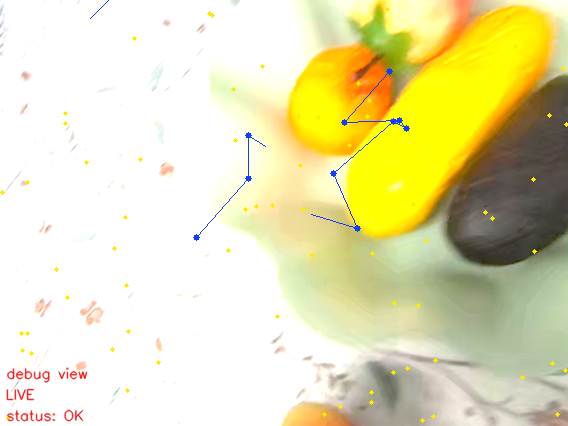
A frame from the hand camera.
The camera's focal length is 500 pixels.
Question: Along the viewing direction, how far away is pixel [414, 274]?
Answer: The depth is 0.239 m.

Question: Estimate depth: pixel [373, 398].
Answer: The camera is 0.236 m from pixel [373, 398].

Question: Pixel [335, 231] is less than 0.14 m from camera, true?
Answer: No.

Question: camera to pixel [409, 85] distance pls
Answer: Its depth is about 0.251 m.

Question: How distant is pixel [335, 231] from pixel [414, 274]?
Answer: roughly 0.044 m

